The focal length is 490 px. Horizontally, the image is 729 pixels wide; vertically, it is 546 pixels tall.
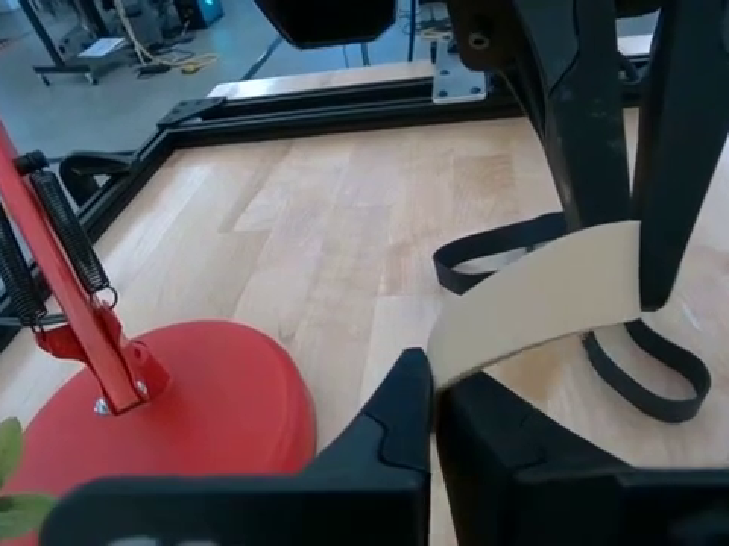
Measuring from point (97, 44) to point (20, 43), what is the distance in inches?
56.00

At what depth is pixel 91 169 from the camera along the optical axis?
1.568 feet

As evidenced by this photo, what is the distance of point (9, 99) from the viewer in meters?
3.847

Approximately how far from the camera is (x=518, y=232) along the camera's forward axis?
299 millimetres

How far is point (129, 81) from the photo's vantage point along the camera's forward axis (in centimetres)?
367.2

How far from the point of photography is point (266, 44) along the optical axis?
12.173 feet

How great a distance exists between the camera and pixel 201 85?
3.313 metres

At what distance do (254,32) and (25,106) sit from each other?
5.875ft

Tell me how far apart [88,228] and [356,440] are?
0.421 m

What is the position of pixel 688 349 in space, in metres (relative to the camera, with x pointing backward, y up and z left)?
(-0.239, -0.039, -0.163)

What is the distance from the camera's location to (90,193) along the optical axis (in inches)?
18.96

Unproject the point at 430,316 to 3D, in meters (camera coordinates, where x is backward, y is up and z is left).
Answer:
(-0.288, -0.026, -0.039)

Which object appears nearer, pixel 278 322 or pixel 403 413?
pixel 403 413

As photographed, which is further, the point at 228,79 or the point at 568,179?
the point at 228,79

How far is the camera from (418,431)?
0.223 ft

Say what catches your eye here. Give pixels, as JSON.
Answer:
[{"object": "beige band", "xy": [454, 352]}]

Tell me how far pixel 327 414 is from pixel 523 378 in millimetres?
101

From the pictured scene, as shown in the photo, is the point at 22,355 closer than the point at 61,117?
Yes
